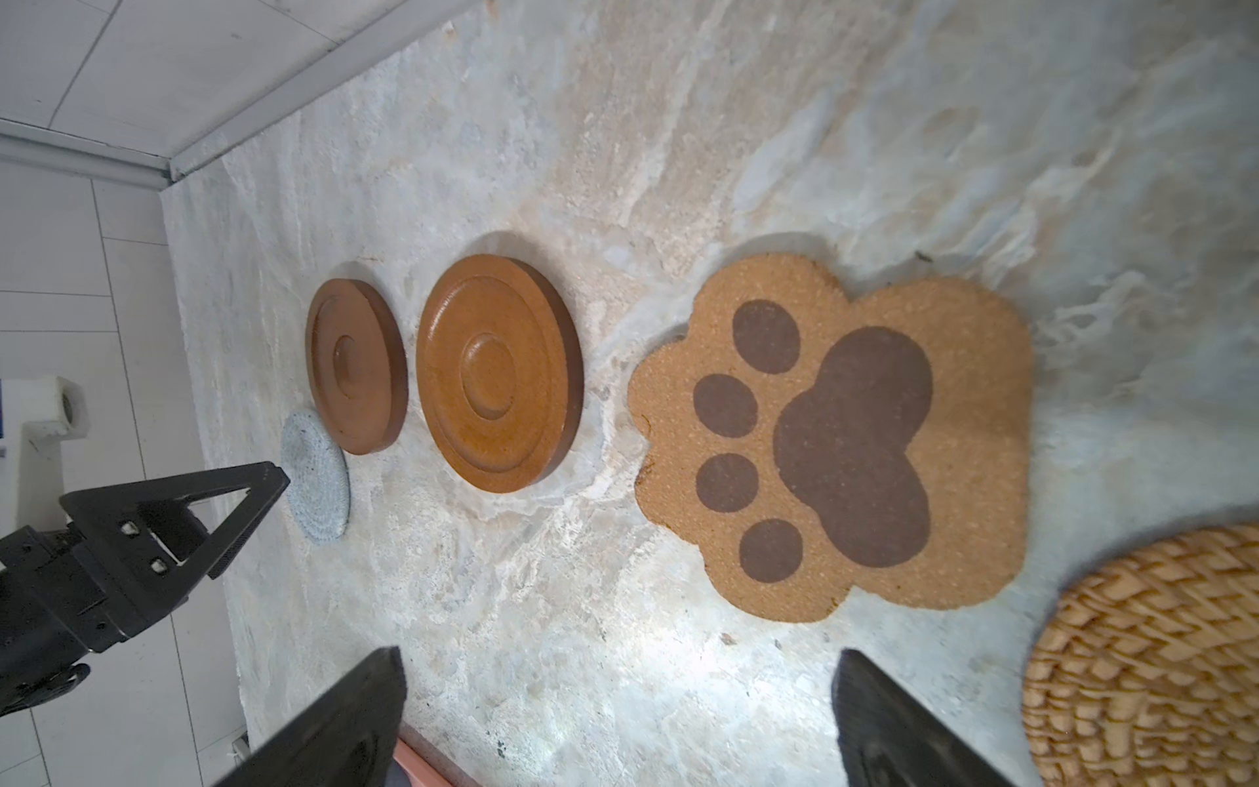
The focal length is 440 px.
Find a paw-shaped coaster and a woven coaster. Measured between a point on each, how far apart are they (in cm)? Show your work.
Paw-shaped coaster: pixel (833, 422), depth: about 13.9 cm
Woven coaster: pixel (1130, 651), depth: about 11.1 cm
Offset in the image plane: about 8.1 cm
Depth offset = 13.9 - 11.1 = 2.8 cm
Total distance = sqrt(offset in the image plane^2 + depth offset^2) = sqrt(8.1^2 + 2.8^2) = 8.6 cm
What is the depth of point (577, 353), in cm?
19.5
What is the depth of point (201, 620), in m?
0.61
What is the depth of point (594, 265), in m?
0.19
